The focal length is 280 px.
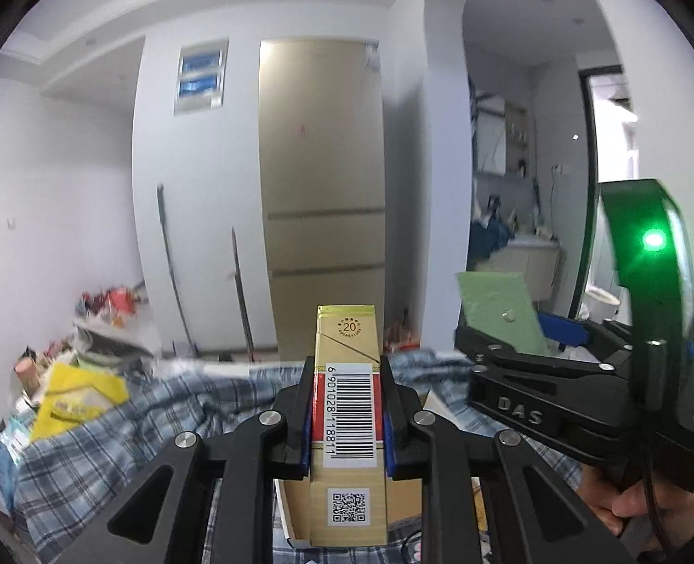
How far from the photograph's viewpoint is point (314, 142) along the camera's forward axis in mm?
1046

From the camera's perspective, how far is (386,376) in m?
0.102

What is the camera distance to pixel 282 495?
9.04 inches

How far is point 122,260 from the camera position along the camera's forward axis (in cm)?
245.7

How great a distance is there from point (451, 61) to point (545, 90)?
3.769ft

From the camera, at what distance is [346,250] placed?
3.981ft

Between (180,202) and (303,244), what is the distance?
915 mm

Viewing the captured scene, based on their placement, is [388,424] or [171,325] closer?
[388,424]

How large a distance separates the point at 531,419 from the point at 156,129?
1.977 meters

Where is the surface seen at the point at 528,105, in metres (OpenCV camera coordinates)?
(1.440, -1.418, 1.577)

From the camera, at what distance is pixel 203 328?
1.700 m

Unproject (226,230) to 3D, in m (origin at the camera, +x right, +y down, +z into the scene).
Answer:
(-0.709, -0.308, 1.549)

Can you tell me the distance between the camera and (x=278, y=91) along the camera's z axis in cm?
94.1

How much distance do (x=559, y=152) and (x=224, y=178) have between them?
2318 millimetres

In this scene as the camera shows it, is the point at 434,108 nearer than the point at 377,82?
No

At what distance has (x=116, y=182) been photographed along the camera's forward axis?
2248 millimetres

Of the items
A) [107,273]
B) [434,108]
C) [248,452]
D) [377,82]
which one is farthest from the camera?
[107,273]
